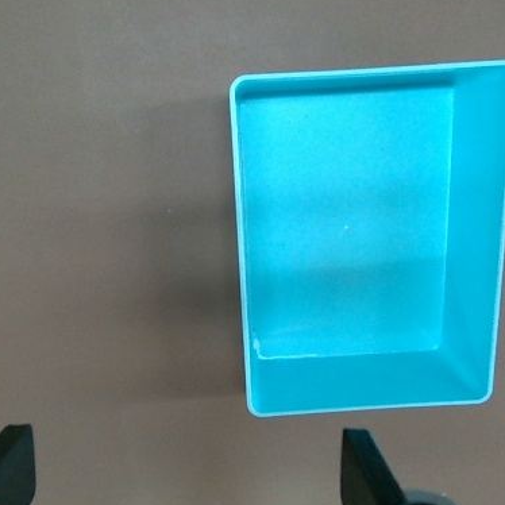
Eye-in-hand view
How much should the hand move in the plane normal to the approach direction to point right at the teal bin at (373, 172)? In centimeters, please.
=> 16.8 centimeters to the right, 9.8 centimeters up
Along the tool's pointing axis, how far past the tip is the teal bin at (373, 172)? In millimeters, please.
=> 398 millimeters
